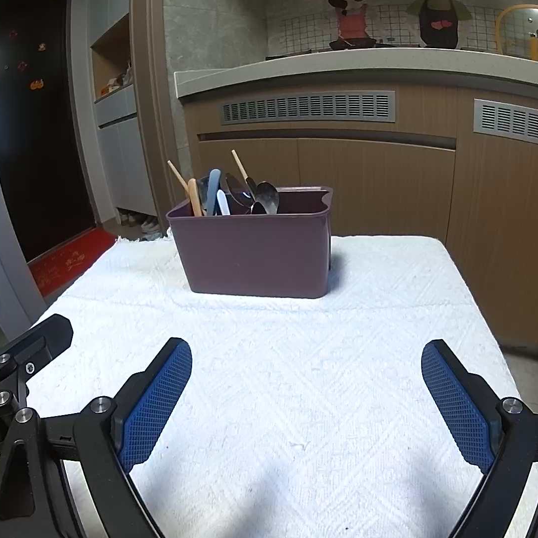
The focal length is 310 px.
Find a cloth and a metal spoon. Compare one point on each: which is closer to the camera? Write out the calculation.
Cloth: at (305, 434), depth ≈ 20.4 cm
Metal spoon: at (267, 193), depth ≈ 35.7 cm
Compare the depths: 20.4 < 35.7
Closer to the camera: cloth
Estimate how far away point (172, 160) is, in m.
1.051
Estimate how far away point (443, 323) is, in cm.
29.5
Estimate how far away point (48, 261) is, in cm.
162.6
